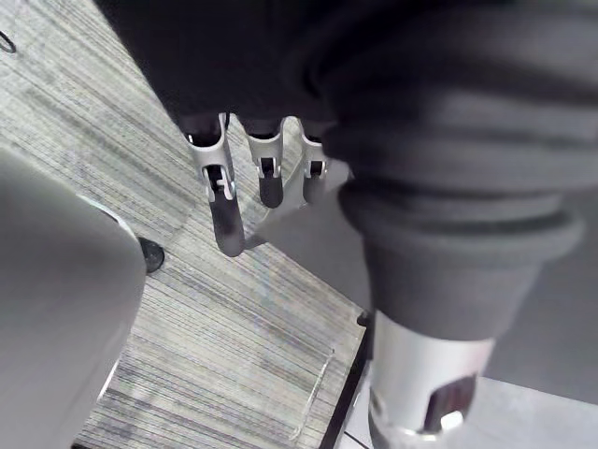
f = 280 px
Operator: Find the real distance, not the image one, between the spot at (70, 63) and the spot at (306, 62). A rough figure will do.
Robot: 67 cm
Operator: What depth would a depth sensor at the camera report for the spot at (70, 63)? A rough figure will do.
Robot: 51 cm
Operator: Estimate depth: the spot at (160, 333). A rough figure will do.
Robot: 56 cm
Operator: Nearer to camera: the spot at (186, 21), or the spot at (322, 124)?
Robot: The spot at (186, 21)
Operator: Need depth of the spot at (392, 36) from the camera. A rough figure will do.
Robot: 5 cm
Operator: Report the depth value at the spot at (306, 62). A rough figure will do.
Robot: 7 cm
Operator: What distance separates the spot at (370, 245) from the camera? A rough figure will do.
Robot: 7 cm
